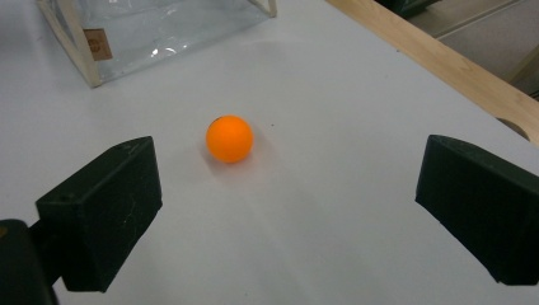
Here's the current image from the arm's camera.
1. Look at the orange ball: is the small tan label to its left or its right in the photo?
left
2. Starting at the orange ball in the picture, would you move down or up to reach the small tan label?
up
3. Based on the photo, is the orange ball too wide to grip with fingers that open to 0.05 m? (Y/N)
N
